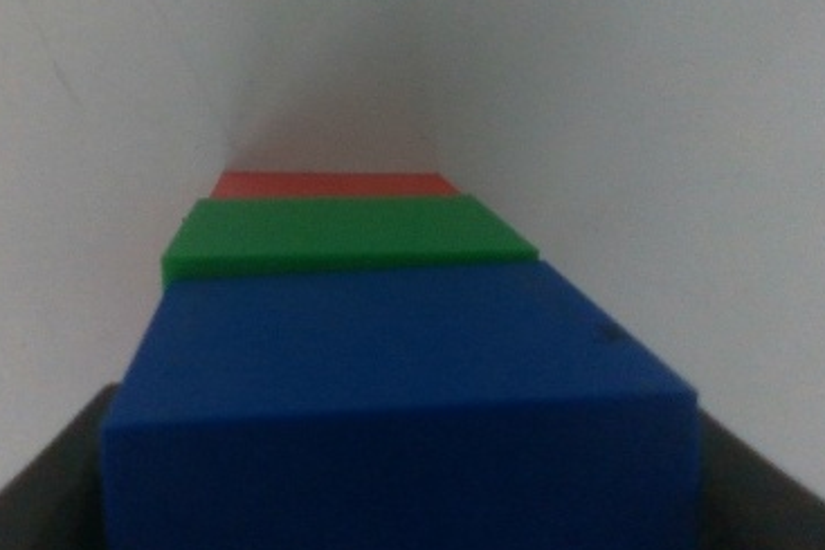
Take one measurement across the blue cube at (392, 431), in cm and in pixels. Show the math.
Actual size: about 5.7 cm
Endpoints: (102, 431), (695, 431)
Size in the image = 695 - 102 = 593 px
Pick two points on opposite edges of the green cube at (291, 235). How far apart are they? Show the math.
Actual size: about 6.0 cm
Endpoints: (172, 243), (501, 221)
Size in the image = sqrt((501 - 172)^2 + (243 - 221)^2) = 330 px
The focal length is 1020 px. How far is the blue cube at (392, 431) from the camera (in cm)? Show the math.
Depth = focal length * actual size / size in the image = 1020 * 5.7 / 593 = 9.8 cm
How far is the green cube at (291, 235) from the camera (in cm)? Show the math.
Depth = focal length * actual size / size in the image = 1020 * 6.0 / 330 = 18.5 cm
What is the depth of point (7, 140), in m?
0.226
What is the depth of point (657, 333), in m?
0.243
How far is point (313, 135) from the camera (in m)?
0.231
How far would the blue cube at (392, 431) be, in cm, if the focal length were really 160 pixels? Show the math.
Depth = focal length * actual size / size in the image = 160 * 5.7 / 593 = 1.5 cm
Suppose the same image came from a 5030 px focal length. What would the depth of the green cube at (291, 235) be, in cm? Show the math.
Depth = focal length * actual size / size in the image = 5030 * 6.0 / 330 = 91.5 cm
